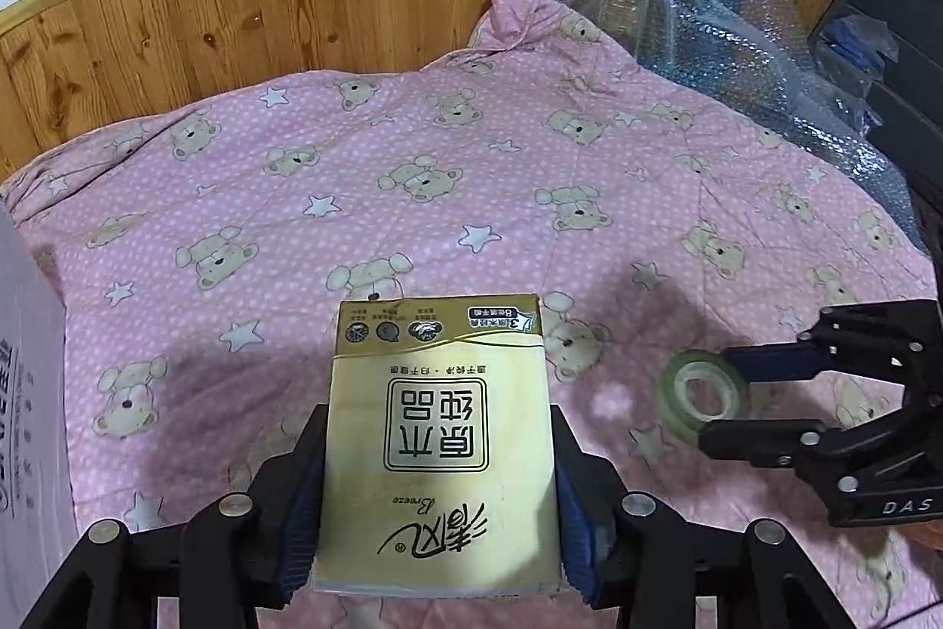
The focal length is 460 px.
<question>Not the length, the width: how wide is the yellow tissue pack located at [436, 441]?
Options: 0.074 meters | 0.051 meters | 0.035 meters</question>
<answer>0.051 meters</answer>
